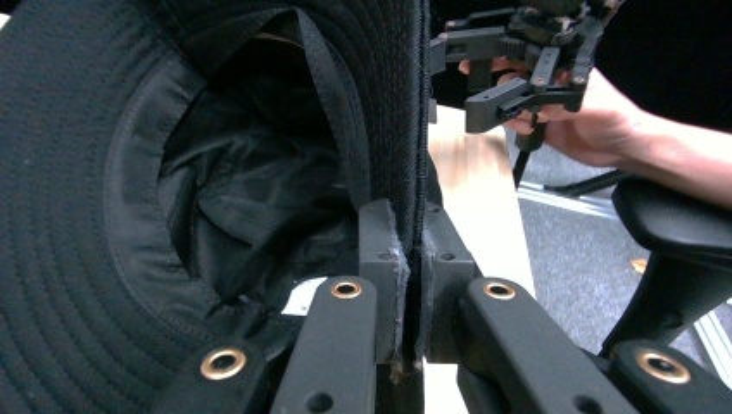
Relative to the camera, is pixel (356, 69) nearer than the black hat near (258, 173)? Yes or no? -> yes
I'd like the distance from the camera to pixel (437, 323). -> roughly 8 centimeters
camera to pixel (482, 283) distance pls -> roughly 7 centimeters
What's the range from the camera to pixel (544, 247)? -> roughly 118 centimeters
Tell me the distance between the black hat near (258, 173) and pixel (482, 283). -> roughly 22 centimeters
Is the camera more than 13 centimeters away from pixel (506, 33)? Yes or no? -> yes
